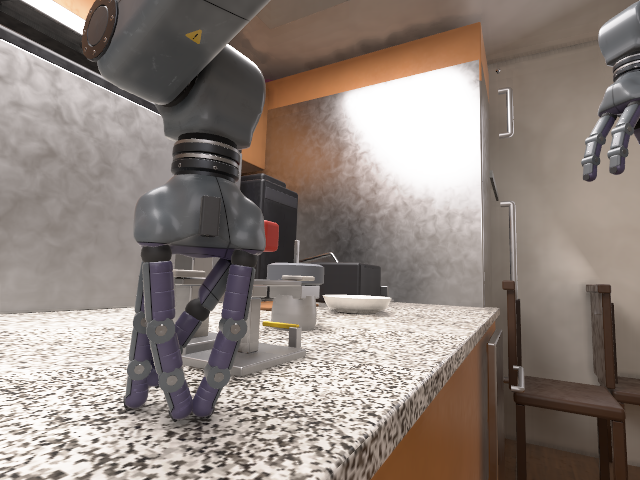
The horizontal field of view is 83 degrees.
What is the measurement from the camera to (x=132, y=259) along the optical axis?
49.65 inches

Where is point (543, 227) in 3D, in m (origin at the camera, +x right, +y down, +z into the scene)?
(1.528, -0.085, 2.493)

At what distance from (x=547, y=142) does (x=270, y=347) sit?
106.92 inches

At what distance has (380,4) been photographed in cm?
222.3

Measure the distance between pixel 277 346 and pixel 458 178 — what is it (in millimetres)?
1854

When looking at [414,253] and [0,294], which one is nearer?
[0,294]

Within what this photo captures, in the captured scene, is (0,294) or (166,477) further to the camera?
(0,294)

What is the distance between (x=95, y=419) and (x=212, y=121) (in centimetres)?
26.0

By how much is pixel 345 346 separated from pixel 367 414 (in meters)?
0.337

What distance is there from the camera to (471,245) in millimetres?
2047

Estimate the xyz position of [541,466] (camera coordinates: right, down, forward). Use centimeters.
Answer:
(127.1, 129.9, 209.1)

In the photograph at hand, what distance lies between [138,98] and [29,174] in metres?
0.462

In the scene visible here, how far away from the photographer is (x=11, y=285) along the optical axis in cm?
96.0

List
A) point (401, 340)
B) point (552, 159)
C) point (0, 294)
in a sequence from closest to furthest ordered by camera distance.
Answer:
point (401, 340) → point (0, 294) → point (552, 159)

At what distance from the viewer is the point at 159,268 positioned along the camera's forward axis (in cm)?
28.6

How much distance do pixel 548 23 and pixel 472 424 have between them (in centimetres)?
253.5

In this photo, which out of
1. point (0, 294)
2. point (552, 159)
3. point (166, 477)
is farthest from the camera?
point (552, 159)

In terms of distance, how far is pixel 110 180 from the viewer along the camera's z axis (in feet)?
3.935

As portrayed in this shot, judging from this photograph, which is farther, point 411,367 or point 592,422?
point 592,422

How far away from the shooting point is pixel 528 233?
2532 mm

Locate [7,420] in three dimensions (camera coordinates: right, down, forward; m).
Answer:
(-0.245, 0.142, 0.286)

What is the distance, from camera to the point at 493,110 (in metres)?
2.733

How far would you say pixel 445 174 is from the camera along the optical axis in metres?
2.160
